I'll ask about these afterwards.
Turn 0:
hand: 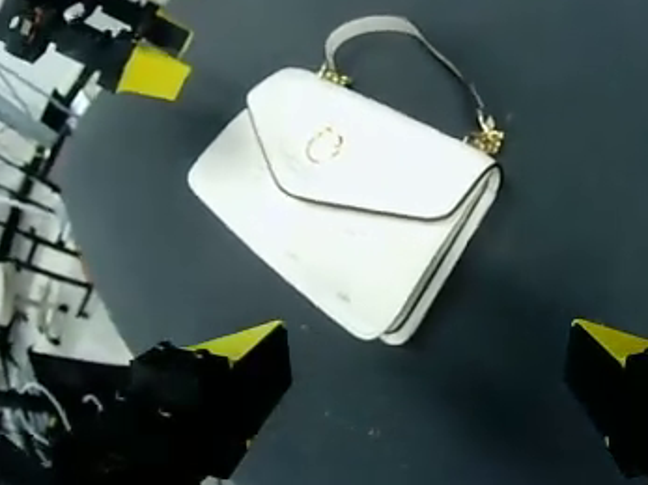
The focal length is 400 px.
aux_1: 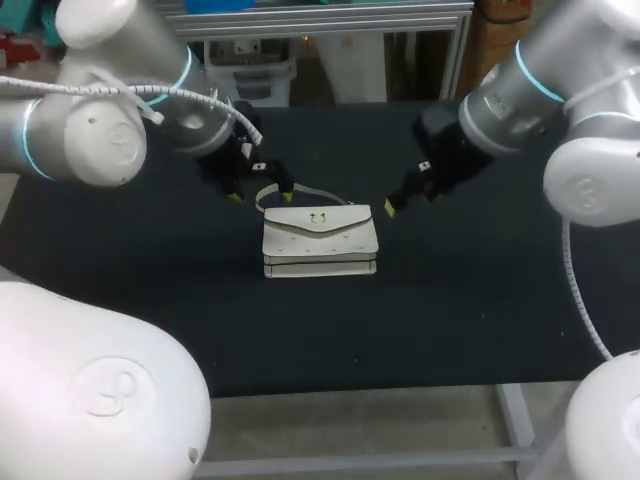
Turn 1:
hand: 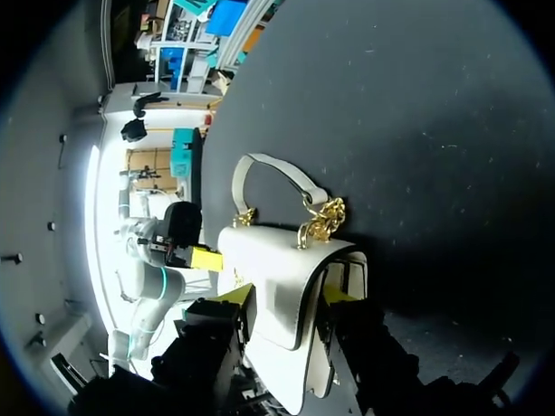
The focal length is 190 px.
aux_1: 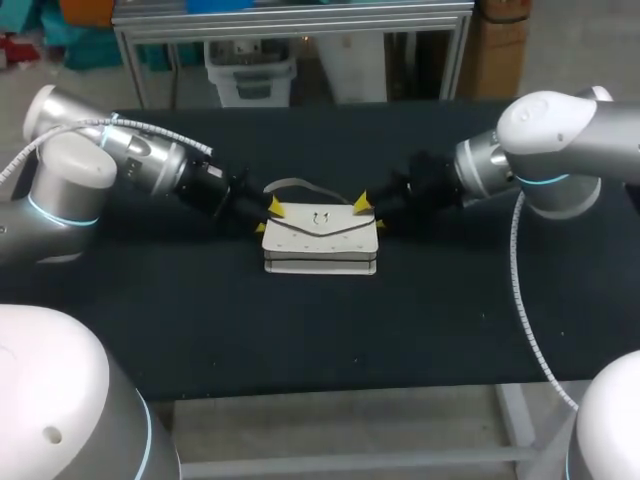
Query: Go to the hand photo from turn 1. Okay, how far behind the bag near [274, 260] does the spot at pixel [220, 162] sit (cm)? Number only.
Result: 30.8
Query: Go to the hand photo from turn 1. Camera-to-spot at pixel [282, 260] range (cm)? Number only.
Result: 11.5
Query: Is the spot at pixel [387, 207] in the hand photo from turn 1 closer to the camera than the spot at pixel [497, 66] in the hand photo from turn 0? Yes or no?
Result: yes
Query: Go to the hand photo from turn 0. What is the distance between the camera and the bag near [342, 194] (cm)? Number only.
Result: 23.5
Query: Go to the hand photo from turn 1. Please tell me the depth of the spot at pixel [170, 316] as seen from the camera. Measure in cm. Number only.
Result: 233.9
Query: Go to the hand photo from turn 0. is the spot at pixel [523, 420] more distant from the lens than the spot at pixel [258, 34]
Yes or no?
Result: no
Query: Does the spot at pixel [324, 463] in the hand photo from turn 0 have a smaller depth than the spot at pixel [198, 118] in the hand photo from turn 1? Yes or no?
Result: yes
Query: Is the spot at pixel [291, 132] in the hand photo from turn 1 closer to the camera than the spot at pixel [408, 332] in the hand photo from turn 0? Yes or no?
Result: yes
